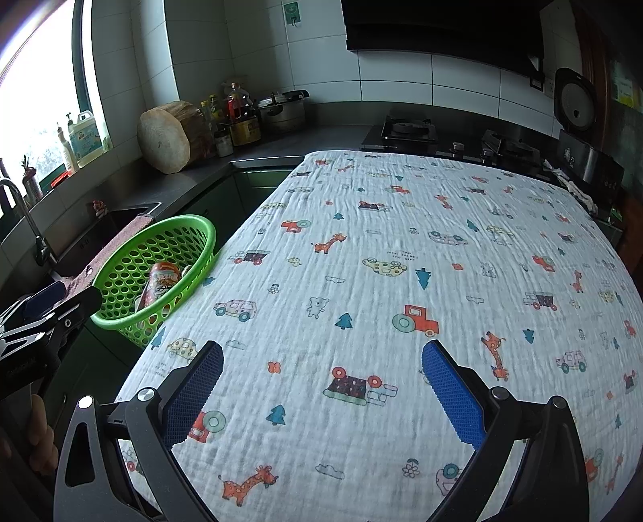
camera depth of point (510,357): 172 millimetres
distance from camera to point (369,387): 183 millimetres
point (287,174) camera distance: 743 millimetres
